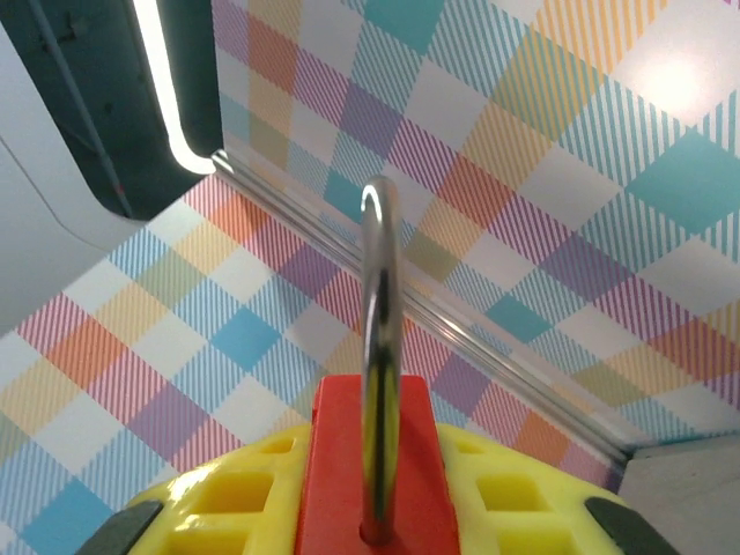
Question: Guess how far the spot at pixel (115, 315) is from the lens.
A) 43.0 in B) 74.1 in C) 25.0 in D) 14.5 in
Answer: C

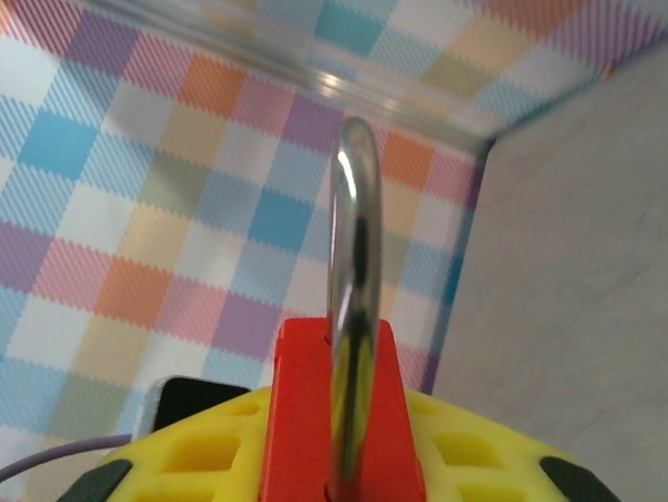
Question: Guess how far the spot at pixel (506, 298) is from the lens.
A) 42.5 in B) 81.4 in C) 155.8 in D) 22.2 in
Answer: D

